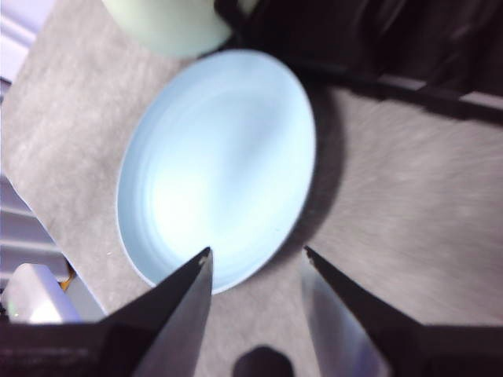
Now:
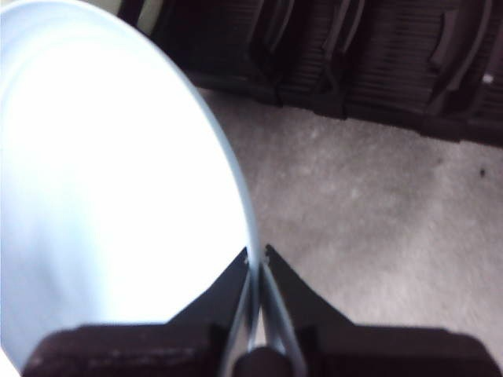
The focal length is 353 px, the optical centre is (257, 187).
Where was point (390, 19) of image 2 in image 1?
out of view
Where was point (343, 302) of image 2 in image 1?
hidden
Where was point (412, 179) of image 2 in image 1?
out of view
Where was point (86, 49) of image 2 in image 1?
out of view
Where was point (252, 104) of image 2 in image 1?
[343, 96]
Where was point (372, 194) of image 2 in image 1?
[484, 214]
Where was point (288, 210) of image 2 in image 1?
[368, 219]
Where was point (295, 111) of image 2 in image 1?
[394, 108]
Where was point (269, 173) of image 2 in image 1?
[351, 175]
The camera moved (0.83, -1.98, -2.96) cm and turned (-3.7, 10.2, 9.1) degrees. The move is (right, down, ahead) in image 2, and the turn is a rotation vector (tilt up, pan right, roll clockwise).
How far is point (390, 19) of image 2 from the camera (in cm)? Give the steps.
Same point in image 1: out of view, so can't triangulate
Estimated depth ≈ 23.5 cm
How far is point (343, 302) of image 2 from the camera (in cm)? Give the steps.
Same point in image 1: hidden, so can't triangulate
Estimated depth ≈ 24.0 cm
